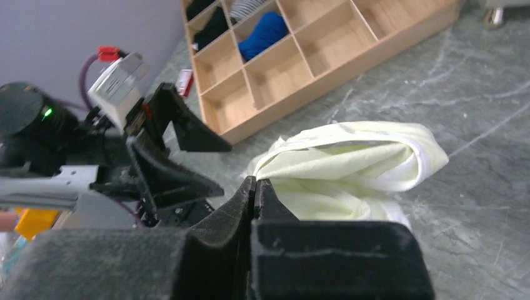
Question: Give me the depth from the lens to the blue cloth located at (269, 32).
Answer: 51.6 cm

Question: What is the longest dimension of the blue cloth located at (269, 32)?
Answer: 10.2 cm

